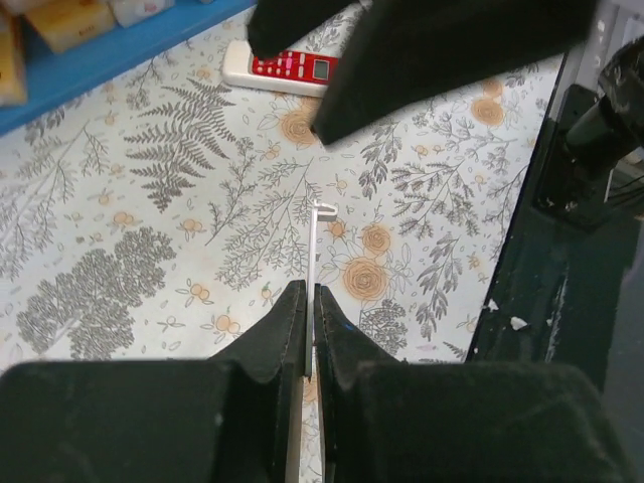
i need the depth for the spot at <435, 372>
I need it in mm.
33 mm

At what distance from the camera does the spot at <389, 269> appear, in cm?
36.1 cm

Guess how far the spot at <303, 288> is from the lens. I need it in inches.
5.4 in

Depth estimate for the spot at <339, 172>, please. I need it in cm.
39.4 cm

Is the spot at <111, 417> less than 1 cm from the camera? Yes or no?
no

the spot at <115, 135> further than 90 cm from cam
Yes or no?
no

